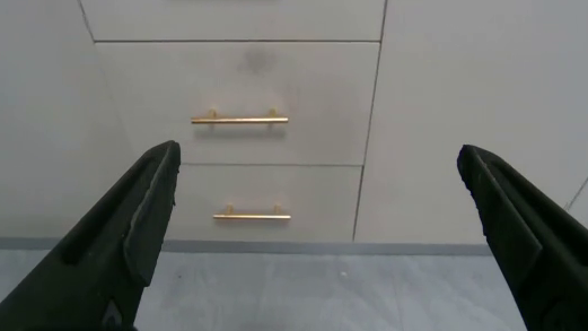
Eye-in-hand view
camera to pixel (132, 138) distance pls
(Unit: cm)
64.8 cm

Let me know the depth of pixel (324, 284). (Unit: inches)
31.3 in

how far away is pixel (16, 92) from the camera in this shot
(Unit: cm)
59.0 cm

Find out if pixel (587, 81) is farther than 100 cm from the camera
no

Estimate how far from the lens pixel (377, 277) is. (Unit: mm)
807 mm

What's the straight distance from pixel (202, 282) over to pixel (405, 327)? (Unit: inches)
16.9 in

